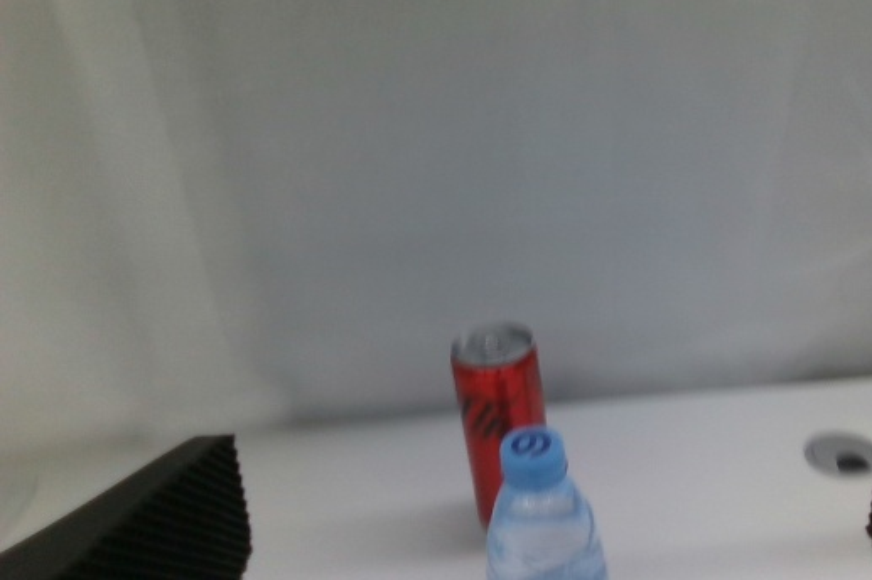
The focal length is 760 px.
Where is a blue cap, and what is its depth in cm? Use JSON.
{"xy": [533, 451], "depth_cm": 35.8}
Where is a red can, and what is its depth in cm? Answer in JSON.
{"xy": [493, 358], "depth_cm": 47.9}
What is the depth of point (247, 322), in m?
0.659
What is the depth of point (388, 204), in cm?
62.1
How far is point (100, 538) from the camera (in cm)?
8.5
